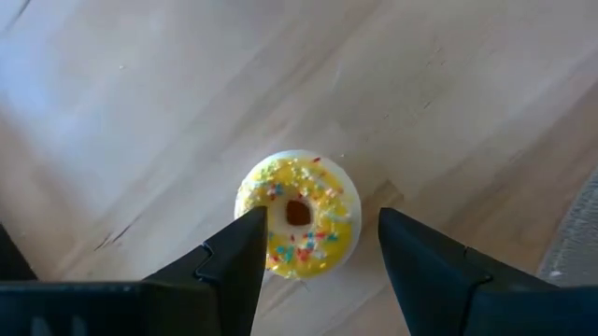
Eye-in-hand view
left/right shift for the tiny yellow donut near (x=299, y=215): 0.4in left
